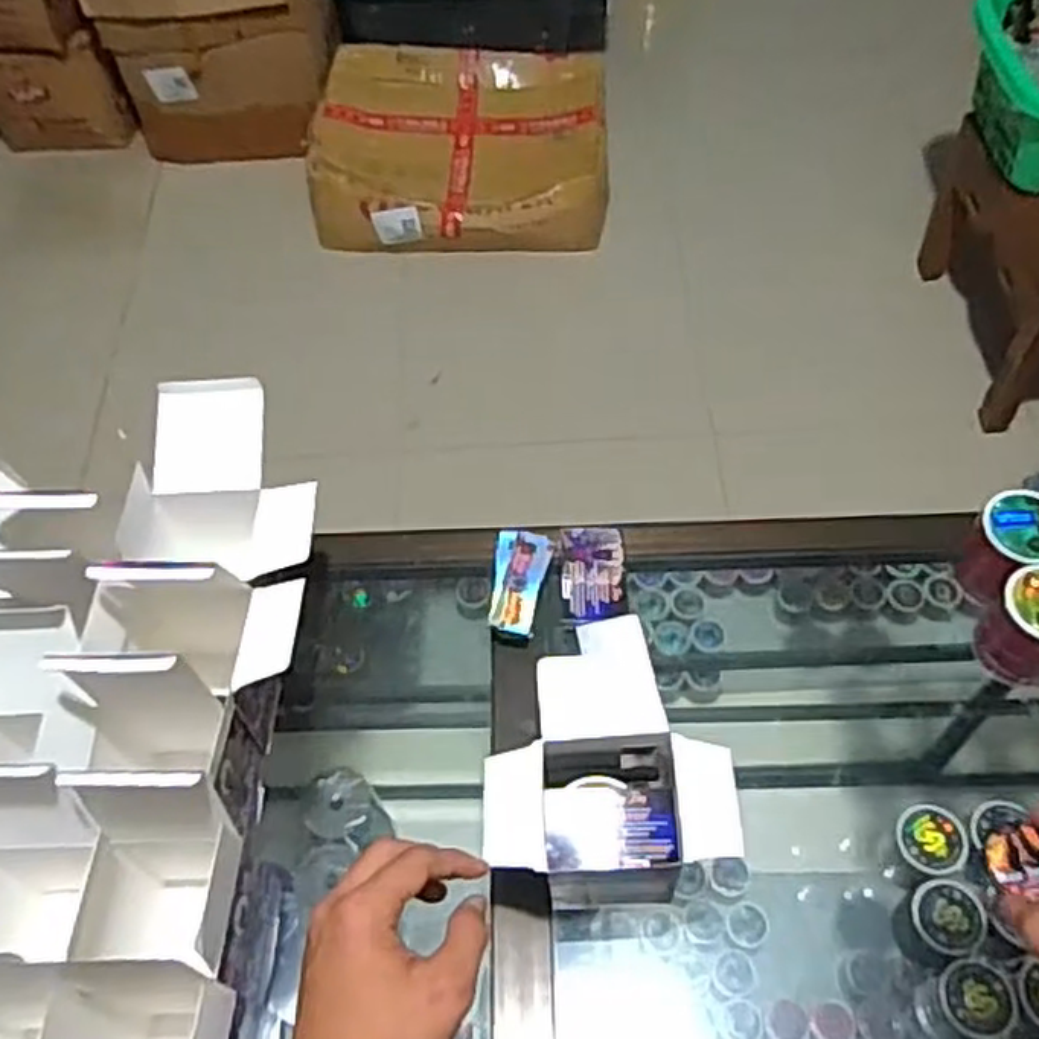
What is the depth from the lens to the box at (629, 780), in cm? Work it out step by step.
Edge pixels: (618, 616), (616, 904)
True size parallel to the image plane: about 17.0 cm
Apparent size = sqrt((618 - 616)^2 + (904 - 616)^2) = 288 px
Focal length: about 990 px
Depth = focal length * true size / apparent size = 990 * 17.0 / 288 = 58.4 cm
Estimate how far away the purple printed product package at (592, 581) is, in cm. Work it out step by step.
Edge pixels: (592, 528), (592, 622)
True size parallel to the image plane: about 6.5 cm
Apparent size = 622 - 528 = 94 px
Depth = focal length * true size / apparent size = 990 * 6.5 / 94 = 68.5 cm
